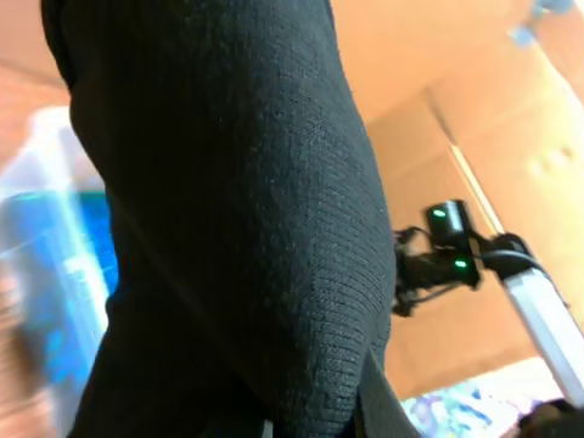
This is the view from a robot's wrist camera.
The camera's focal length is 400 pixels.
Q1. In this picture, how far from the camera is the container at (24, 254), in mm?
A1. 381mm

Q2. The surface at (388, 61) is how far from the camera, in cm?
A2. 87.3cm

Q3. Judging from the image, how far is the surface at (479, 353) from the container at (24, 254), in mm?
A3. 1039mm

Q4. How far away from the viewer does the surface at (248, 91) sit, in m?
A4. 0.069m

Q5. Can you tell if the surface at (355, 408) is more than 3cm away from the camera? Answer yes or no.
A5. yes

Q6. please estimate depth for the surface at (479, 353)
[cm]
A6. 102.1cm

